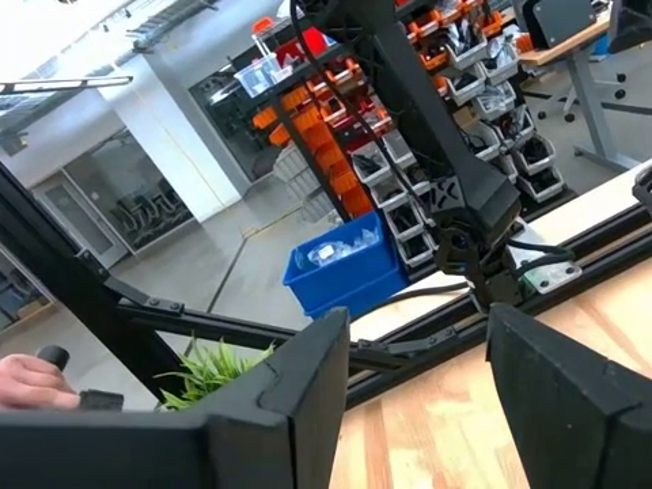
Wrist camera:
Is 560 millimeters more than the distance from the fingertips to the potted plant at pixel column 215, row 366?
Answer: yes
